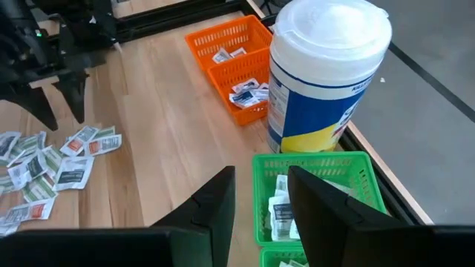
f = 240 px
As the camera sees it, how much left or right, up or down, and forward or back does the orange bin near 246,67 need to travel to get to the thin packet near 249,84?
6 mm right, 32 mm down and 6 mm forward.
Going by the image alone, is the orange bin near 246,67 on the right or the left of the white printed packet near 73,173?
Right.
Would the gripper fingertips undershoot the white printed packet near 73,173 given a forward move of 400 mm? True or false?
False.
